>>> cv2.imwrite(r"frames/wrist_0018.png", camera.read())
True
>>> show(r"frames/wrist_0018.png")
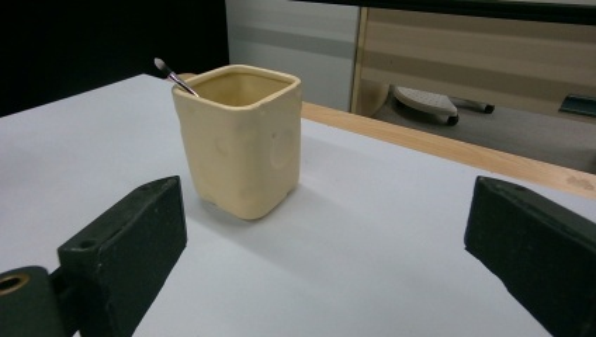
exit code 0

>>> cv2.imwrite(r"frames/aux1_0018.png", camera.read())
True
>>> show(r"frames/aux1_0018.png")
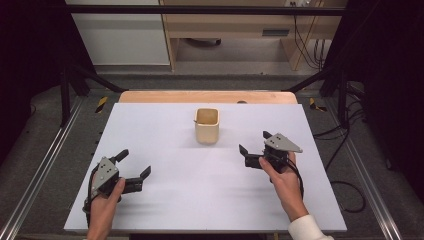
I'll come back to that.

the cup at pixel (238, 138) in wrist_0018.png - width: 10 cm
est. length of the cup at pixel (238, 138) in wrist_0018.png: 14 cm
